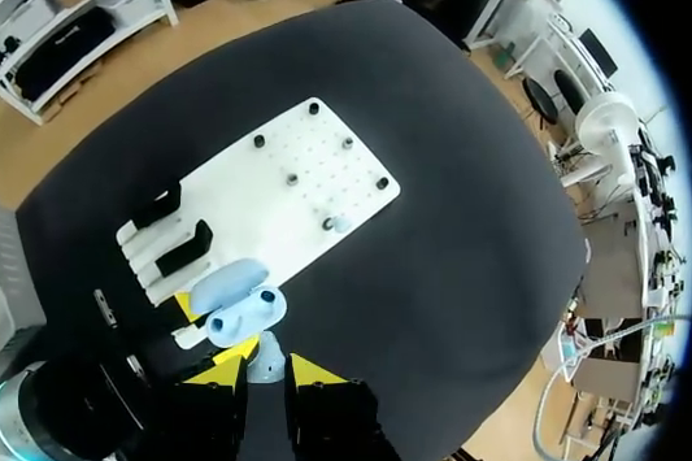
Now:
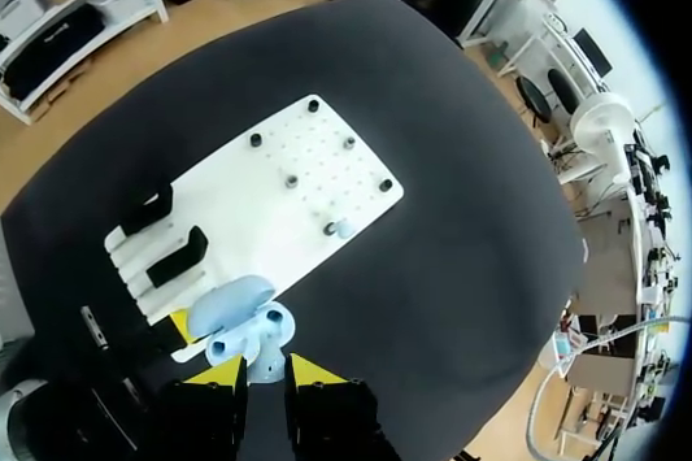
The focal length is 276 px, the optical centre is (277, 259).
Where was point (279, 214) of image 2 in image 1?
[281, 210]
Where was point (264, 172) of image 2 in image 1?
[266, 170]
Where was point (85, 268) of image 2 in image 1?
[97, 259]
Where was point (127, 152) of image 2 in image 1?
[139, 152]
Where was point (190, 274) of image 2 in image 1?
[196, 265]
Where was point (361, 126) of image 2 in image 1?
[360, 127]
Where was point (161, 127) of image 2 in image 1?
[171, 129]
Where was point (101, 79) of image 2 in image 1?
[112, 81]
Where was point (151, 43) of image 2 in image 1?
[161, 46]
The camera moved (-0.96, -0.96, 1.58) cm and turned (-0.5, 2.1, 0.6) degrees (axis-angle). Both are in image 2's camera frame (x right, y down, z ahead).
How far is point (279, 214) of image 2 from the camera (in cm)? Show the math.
Match in image 1: (281, 210)
Lens distortion: small
Corrected for the turn = (281, 210) rotated by (0.5, -2.1, -0.6) degrees = (270, 208)
Shift in x = 270 - 279 = -9 px, too small to triangulate
Estimated depth ~ 26.6 cm
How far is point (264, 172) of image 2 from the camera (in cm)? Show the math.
Match in image 1: (266, 170)
Lens distortion: small
Corrected for the turn = (266, 170) rotated by (0.5, -2.1, -0.6) degrees = (255, 167)
Shift in x = 255 - 264 = -9 px, too small to triangulate
Estimated depth ~ 27.1 cm
